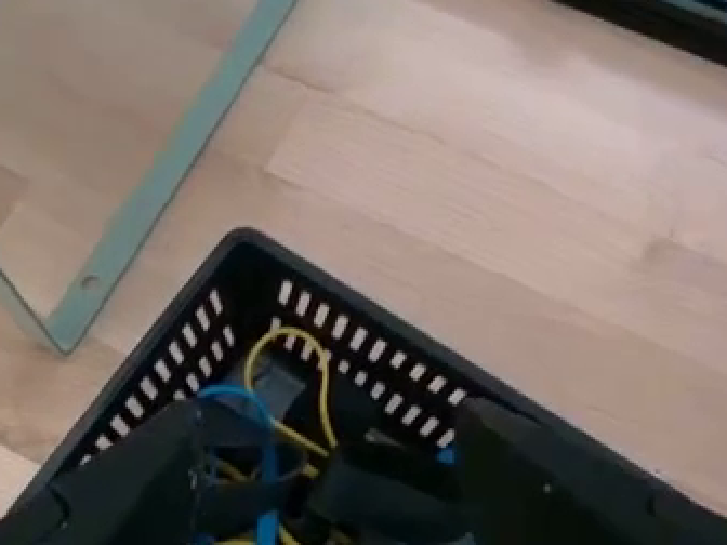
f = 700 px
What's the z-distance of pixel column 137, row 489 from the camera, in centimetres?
Approx. 7.0 centimetres.

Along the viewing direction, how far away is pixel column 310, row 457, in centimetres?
Approx. 22.6 centimetres.

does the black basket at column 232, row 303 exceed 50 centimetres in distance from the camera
No.

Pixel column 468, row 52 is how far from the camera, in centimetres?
Approx. 33.1 centimetres.

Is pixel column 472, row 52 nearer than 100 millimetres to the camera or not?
No.

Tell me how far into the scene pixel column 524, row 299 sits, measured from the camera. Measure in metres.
Approx. 0.282 metres.

